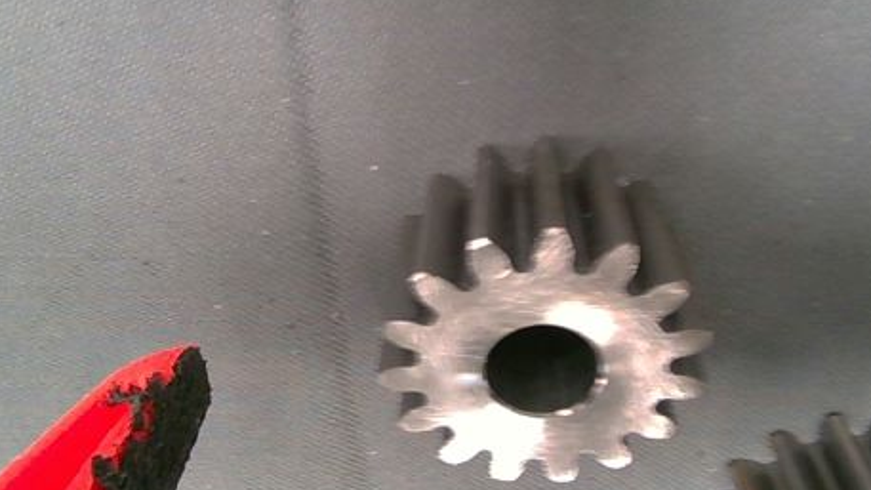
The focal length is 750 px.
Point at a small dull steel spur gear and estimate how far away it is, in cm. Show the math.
Position in the image: (546, 279)
Edge pixels: (413, 294), (709, 338)
Size in pixels = sqrt((709 - 413)^2 + (338 - 294)^2) = 299 px
Physical size ≈ 3.5 cm
Depth = focal length * physical size / size in pixels = 750 * 3.5 / 299 = 8.8 cm
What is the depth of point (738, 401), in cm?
12.7
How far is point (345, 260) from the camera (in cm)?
11.2
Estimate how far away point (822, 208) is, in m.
0.108
